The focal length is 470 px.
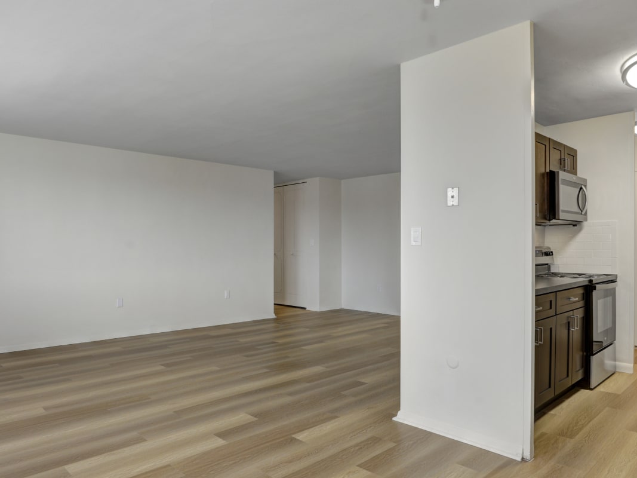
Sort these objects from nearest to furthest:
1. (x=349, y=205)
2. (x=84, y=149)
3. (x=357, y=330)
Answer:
(x=84, y=149) < (x=357, y=330) < (x=349, y=205)

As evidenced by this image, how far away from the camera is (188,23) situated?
2479mm

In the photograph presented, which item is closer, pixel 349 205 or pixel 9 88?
pixel 9 88

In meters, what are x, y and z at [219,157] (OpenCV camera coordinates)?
(-1.38, -1.13, 6.45)

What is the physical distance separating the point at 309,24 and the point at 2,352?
4.62 meters

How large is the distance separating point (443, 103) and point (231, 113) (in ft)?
6.70

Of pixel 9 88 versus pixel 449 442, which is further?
pixel 9 88

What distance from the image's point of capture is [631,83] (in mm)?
3255

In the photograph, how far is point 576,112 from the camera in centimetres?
441

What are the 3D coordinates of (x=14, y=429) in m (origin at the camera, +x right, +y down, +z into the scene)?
(-1.89, 1.19, 2.79)

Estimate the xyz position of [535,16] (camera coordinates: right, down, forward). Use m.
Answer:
(1.11, -1.15, 2.54)

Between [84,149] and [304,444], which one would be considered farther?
[84,149]

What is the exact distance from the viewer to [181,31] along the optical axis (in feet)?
8.45

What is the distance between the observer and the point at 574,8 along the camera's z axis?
2.46 metres

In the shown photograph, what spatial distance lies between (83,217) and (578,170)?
17.5 feet

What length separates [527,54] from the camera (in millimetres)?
2614

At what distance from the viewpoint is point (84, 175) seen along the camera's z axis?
5.46m

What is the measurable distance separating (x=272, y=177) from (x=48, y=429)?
17.9 ft

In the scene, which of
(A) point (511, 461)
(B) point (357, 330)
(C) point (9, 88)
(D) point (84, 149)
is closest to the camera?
(A) point (511, 461)

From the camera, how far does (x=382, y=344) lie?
558cm

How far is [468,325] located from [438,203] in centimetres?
75

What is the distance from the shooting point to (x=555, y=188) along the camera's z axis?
13.0 feet

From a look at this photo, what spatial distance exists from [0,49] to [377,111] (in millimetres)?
2900
